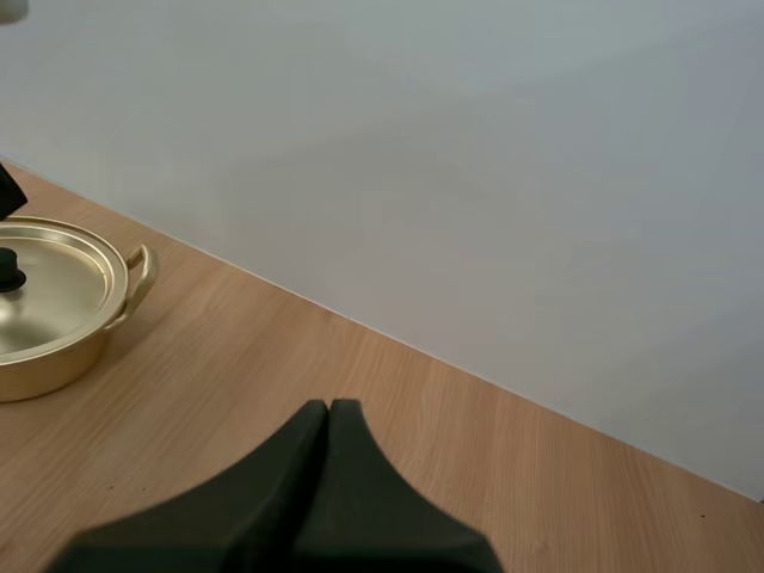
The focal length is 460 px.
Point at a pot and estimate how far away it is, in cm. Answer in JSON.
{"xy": [48, 328], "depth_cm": 33.6}
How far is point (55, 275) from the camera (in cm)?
36.8
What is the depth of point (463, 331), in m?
0.502
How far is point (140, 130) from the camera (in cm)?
47.5
